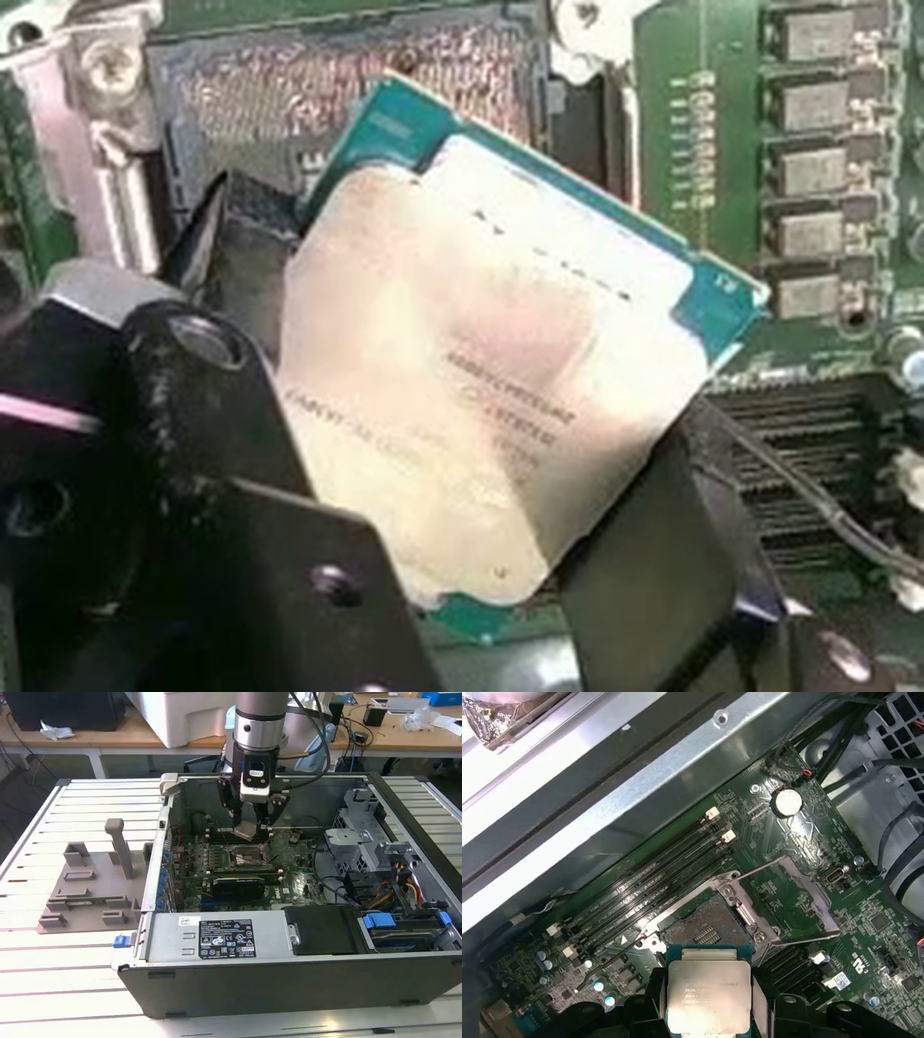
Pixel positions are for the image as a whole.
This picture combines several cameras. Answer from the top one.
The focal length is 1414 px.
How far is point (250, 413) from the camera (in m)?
0.11
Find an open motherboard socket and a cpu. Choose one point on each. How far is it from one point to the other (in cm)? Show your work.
Open motherboard socket: pixel (311, 79), depth ≈ 21.1 cm
Cpu: pixel (474, 391), depth ≈ 14.6 cm
Offset across the image ≈ 5.3 cm
Depth offset = 21.1 − 14.6 = 6.5 cm
Straight-line distance = √(offset across the image² + depth offset²) = √(5.3² + 6.5²) = 8.4 cm
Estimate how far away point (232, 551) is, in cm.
9.0
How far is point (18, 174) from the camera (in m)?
0.22
